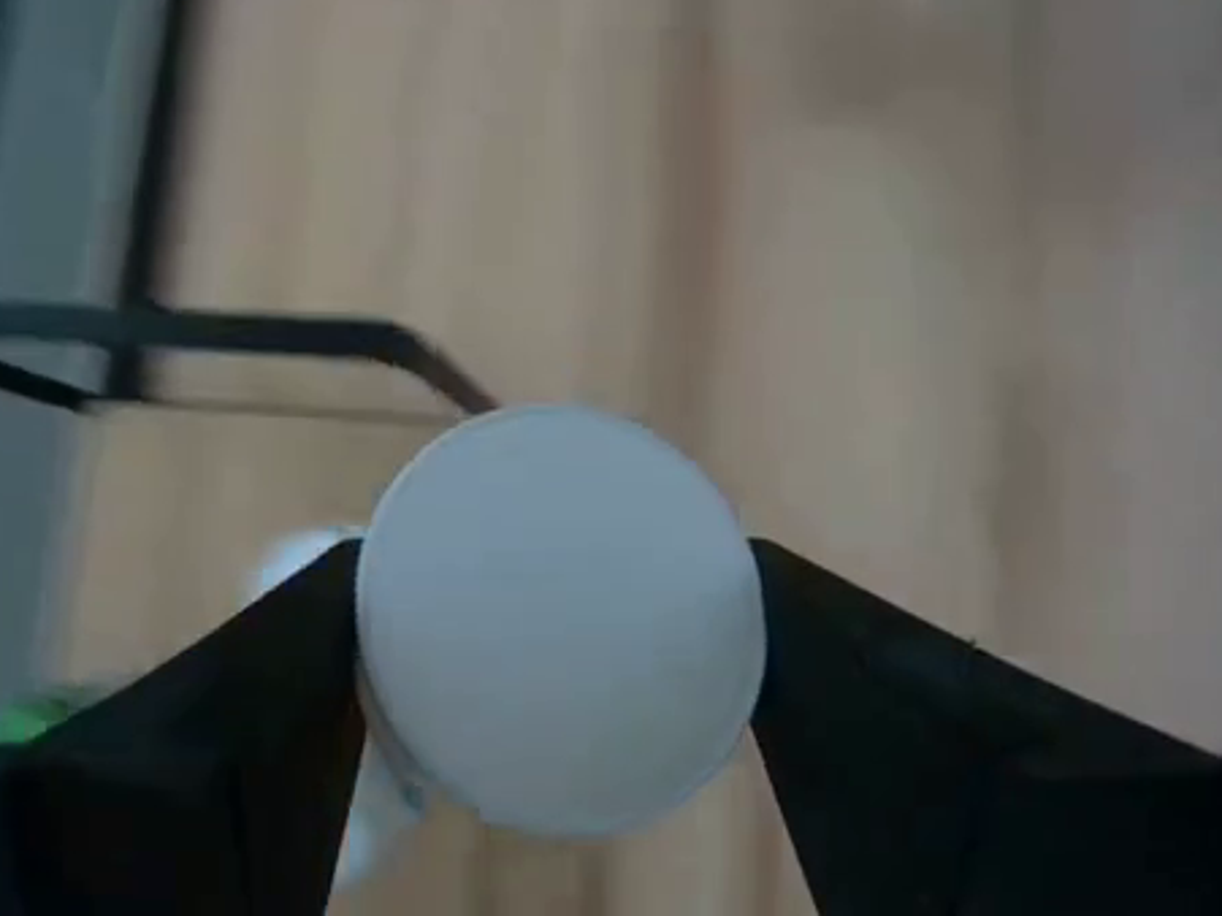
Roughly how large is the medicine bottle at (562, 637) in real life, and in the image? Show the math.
Actual size ≈ 4.3 cm
Opposite edges: (562, 407), (562, 836)
Size in the image = 836 - 407 = 429 px
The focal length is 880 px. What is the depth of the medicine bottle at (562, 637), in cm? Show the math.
Distance = focal length · actual size / size in the image = 880 · 4.3 / 429 = 8.8 cm
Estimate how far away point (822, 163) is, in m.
0.369
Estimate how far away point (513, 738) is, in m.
0.086
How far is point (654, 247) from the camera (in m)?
0.382
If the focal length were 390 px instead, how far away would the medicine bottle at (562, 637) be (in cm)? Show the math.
Distance = focal length · actual size / size in the image = 390 · 4.3 / 429 = 3.9 cm
